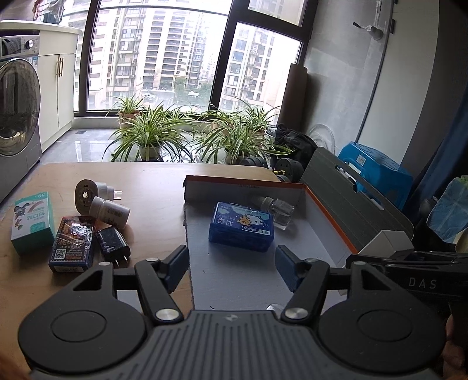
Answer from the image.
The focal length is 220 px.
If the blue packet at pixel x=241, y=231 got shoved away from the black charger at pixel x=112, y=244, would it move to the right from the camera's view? Yes
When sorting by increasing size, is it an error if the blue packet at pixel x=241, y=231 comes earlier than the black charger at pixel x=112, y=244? Yes
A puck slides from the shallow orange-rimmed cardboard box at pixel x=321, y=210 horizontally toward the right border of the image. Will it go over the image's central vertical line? No
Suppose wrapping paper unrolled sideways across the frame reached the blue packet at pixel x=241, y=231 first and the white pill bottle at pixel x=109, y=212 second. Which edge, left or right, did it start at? Right
